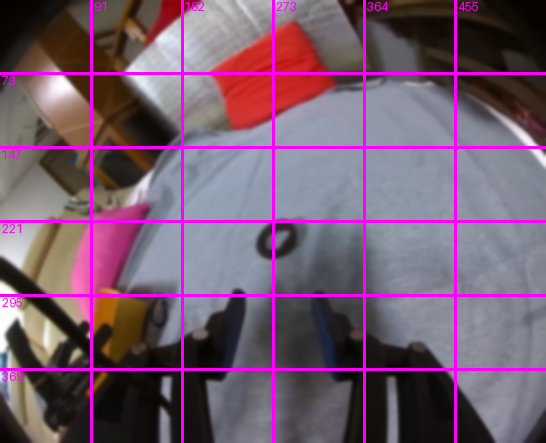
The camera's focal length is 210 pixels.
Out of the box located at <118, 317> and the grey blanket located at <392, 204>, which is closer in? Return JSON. {"result": "grey blanket"}
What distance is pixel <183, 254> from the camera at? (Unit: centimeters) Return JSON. {"result_cm": 34.3}
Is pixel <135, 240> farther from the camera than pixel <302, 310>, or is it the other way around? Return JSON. {"result": "pixel <135, 240>"}
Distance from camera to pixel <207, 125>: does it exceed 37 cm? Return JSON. {"result": true}
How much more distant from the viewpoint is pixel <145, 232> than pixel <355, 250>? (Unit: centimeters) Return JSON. {"result_cm": 30.5}
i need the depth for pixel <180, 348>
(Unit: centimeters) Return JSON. {"result_cm": 6.8}
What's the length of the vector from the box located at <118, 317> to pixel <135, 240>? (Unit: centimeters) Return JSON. {"result_cm": 28.9}
